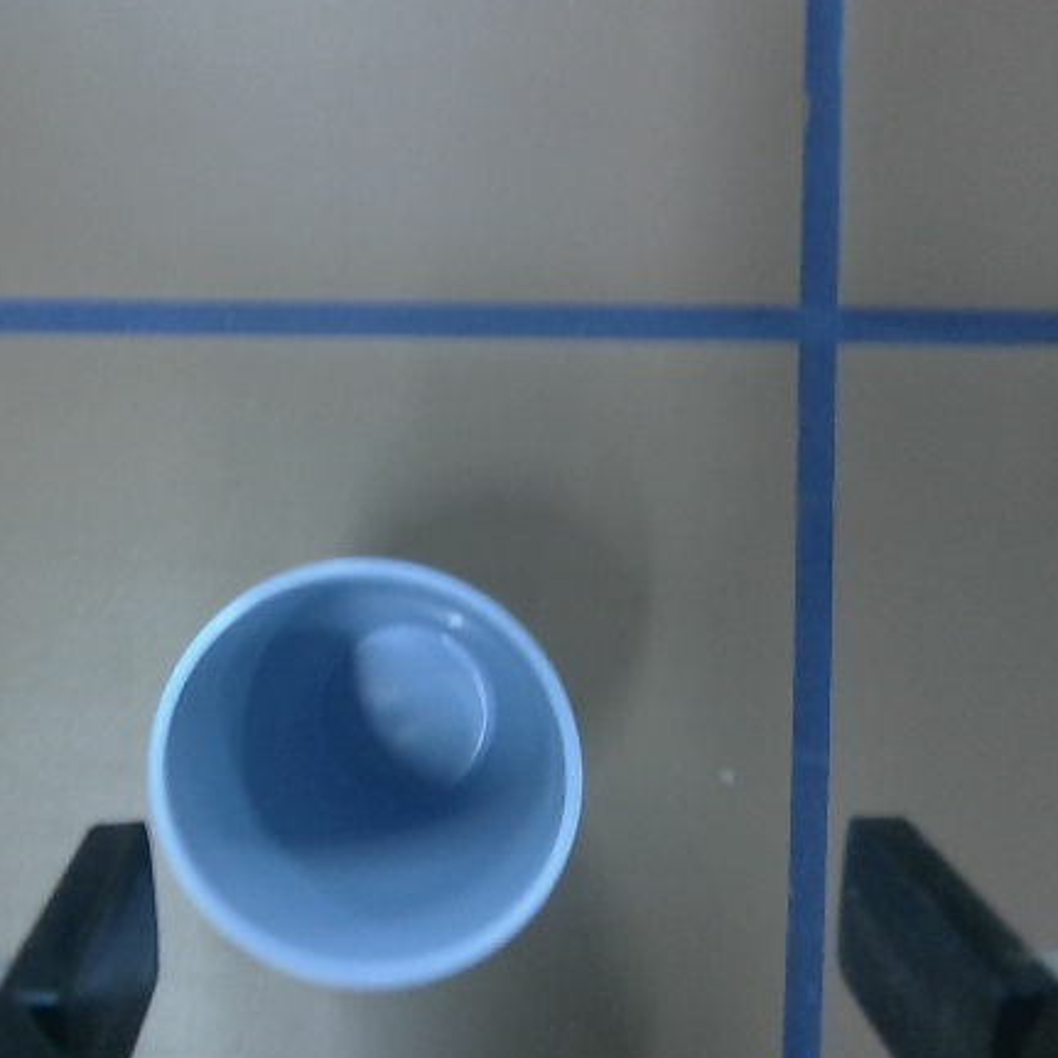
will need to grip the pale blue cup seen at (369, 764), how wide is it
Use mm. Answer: It's about 78 mm across.
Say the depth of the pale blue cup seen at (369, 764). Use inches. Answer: About 12.2 in from the camera.
